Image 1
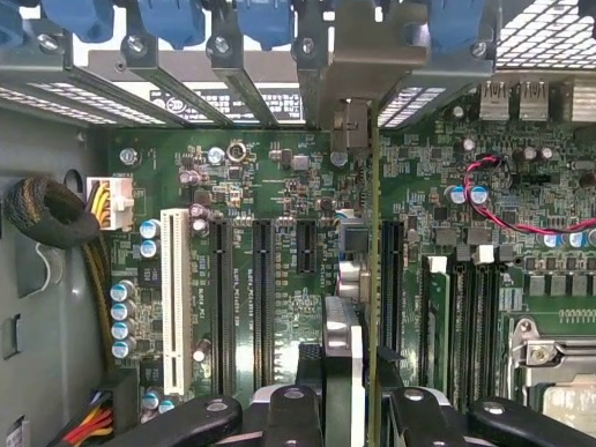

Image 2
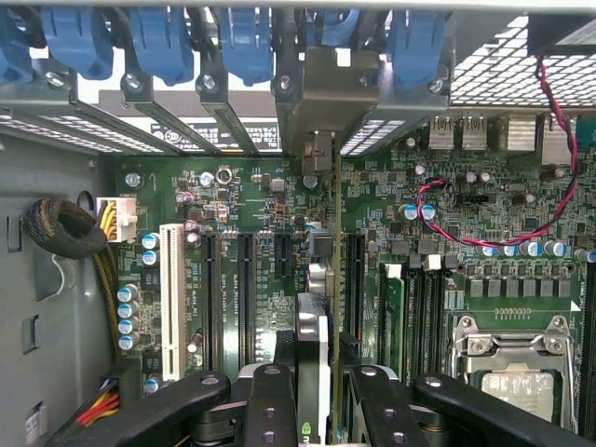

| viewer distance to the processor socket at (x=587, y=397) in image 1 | 213 mm. |
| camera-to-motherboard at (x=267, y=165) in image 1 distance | 218 mm. |
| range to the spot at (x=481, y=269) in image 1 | 210 mm. |
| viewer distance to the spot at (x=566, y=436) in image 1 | 89 mm. |
